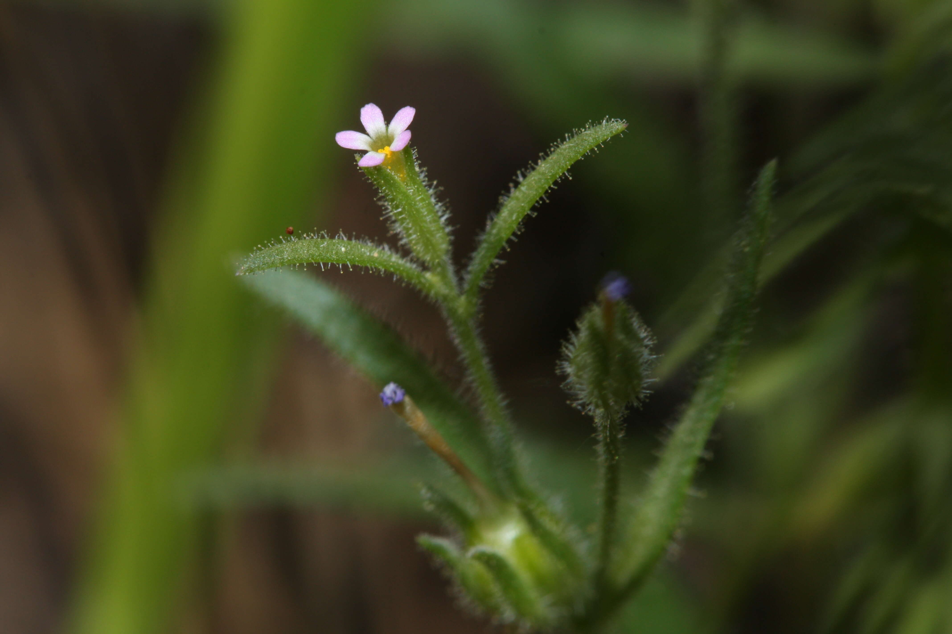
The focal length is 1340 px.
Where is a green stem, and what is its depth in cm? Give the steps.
Pixel: (485, 390)
Edges: (456, 297), (519, 490)
Apparent size = √((519 − 456)² + (490 − 297)²) = 203 px
True size ≈ 1.3 cm
Depth = focal length × true size / apparent size = 1340 × 1.3 / 203 = 8.6 cm
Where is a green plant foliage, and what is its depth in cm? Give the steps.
Pixel: (702, 402)
Edges: (626, 592), (775, 163)
Apparent size = √((775 − 626)² + (592 − 163)²) = 454 px
True size ≈ 2.9 cm
Depth = focal length × true size / apparent size = 1340 × 2.9 / 454 = 8.6 cm
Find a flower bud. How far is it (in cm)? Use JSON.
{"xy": [607, 354], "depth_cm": 7.9}
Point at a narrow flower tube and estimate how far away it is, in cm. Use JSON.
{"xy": [432, 437], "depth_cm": 8.3}
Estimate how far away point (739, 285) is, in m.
0.081
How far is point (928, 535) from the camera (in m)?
0.097
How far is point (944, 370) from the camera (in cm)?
10.1
